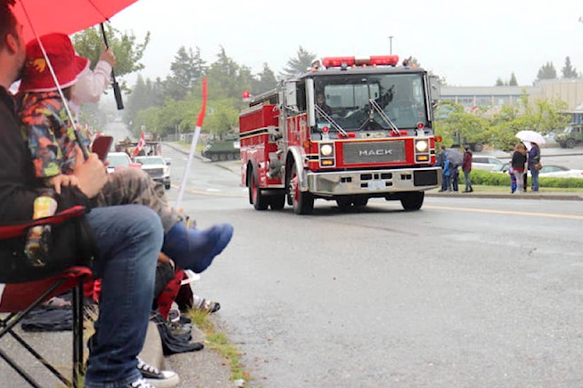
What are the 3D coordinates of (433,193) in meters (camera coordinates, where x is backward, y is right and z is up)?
(-31.27, 4.82, 0.02)

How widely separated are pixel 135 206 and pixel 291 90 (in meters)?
13.9

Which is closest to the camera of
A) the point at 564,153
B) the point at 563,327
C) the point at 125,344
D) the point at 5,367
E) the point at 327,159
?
the point at 125,344

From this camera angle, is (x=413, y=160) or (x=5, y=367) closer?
(x=5, y=367)

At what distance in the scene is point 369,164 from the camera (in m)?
17.2

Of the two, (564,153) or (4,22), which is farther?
(564,153)

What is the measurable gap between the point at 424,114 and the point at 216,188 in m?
29.5

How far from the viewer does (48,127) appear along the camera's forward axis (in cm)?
347

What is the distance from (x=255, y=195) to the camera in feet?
70.7

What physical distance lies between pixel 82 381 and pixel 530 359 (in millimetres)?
2597

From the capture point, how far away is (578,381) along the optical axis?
463 cm

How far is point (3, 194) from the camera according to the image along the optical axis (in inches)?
127

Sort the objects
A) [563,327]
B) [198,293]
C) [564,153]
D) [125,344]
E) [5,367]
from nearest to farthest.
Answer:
1. [125,344]
2. [5,367]
3. [563,327]
4. [198,293]
5. [564,153]

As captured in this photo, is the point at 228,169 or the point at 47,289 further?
the point at 228,169

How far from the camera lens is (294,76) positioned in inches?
691

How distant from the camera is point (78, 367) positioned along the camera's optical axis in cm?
364

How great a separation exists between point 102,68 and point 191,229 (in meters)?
0.88

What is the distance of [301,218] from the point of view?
17.0 meters

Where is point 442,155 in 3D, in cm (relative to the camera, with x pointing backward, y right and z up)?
(-3205, 526, 135)

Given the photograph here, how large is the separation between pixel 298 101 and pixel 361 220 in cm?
278

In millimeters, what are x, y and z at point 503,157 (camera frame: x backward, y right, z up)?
(-71714, 16490, 2889)

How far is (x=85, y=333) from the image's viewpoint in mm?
4927

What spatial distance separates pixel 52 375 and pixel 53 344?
0.60 m
